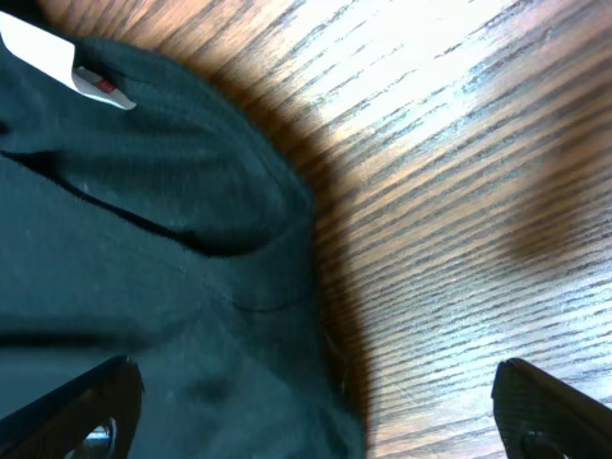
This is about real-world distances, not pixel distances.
How far does the spot at column 488, row 366 sit from the spot at column 348, row 38?
10.7 cm.
When you look at this photo, can you tell me which of the two, the spot at column 355, row 376 or the spot at column 488, row 366, is positioned farther away from the camera that took it?
The spot at column 355, row 376.
The spot at column 392, row 255 is how far from the camera?
12.8 cm.
The spot at column 388, row 170 is it farther from camera than the spot at column 165, row 395? (yes/no)
No.
